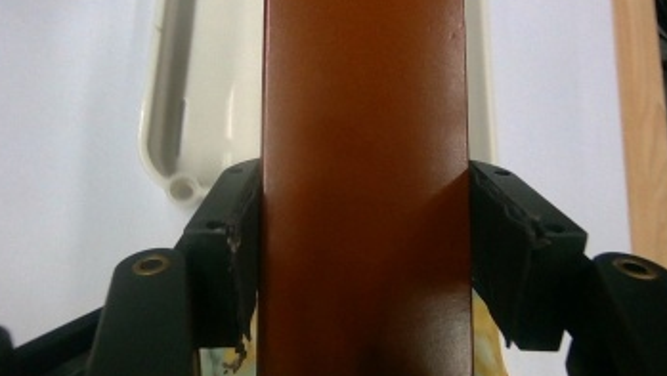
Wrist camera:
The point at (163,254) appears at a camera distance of 66 millimeters.
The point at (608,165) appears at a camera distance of 337 millimeters.
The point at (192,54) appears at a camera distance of 249 millimeters.
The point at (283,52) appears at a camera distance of 82 millimeters.
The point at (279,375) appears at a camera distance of 77 millimeters.
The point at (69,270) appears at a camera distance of 220 millimeters.
